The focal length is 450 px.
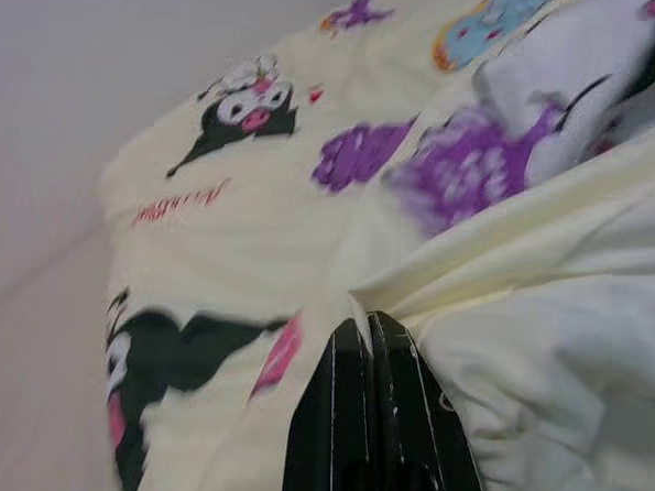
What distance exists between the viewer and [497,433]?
7.9 centimetres

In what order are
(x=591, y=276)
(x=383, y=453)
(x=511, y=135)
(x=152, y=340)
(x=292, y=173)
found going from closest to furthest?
(x=383, y=453) → (x=591, y=276) → (x=511, y=135) → (x=152, y=340) → (x=292, y=173)

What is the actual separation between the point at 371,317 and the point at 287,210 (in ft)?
1.075

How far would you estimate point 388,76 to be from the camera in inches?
20.26

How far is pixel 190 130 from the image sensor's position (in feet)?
2.234

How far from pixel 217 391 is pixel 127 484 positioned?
0.086 m

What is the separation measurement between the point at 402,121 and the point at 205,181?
0.264 meters

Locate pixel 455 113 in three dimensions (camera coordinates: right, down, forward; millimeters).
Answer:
(48, -49, 167)

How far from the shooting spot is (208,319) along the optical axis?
351 mm

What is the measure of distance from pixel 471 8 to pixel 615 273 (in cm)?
50.1

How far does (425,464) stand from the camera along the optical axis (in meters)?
0.066

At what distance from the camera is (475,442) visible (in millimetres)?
79

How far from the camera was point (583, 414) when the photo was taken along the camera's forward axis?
0.268 ft

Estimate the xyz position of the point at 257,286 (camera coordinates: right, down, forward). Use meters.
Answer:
(-0.056, 0.033, 0.360)

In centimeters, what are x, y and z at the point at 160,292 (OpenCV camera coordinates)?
(-15.2, 4.3, 41.1)

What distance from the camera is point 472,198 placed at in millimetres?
150

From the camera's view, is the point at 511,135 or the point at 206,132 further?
the point at 206,132

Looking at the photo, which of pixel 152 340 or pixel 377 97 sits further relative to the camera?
pixel 377 97

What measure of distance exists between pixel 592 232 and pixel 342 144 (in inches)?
14.85

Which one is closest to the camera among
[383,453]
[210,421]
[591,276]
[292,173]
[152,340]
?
[383,453]

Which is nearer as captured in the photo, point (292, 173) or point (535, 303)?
point (535, 303)

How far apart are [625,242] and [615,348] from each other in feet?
0.080

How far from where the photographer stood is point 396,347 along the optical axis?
0.280 feet
